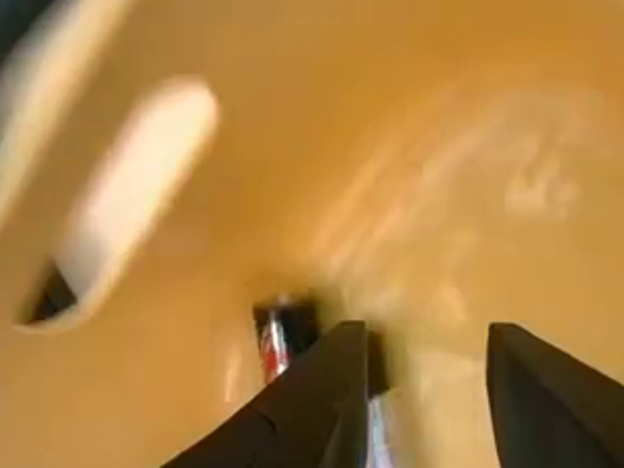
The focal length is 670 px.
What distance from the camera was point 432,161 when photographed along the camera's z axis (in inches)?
5.33

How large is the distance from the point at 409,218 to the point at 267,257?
0.102 feet

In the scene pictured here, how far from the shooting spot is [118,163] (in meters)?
0.171

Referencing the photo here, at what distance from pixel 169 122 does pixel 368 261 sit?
59mm

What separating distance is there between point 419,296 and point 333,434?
0.076 meters

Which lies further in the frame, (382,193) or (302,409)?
(382,193)

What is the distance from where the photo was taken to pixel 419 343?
141mm

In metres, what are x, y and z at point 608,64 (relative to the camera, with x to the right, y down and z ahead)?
(0.055, -0.031, 0.118)

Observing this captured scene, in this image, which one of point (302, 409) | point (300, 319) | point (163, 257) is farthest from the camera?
point (300, 319)

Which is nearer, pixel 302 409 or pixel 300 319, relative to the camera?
pixel 302 409

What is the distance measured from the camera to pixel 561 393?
7.5 centimetres

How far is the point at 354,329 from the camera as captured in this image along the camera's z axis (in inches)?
4.03

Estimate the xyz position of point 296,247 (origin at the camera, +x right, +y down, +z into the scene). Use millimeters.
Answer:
(-3, 3, 145)

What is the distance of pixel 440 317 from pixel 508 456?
0.157 ft

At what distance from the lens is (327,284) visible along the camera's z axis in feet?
0.485

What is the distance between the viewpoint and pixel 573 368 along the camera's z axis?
0.276 feet

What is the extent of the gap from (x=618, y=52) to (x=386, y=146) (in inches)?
1.87

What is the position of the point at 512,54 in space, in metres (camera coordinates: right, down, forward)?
(0.039, -0.034, 0.125)

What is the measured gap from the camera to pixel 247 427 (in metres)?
0.070

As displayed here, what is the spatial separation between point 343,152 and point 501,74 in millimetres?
35

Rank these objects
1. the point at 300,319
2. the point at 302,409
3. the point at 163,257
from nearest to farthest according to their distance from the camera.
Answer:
1. the point at 302,409
2. the point at 163,257
3. the point at 300,319

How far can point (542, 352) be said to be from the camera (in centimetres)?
8.9
